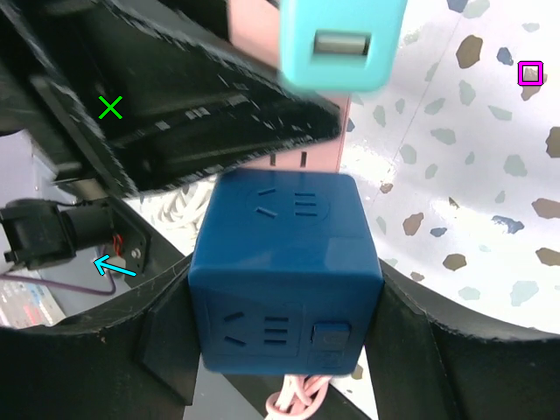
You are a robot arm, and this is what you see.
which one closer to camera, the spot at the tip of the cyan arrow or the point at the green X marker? the point at the green X marker
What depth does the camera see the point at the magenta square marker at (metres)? 0.198 m
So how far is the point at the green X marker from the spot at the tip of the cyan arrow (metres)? 0.570 m
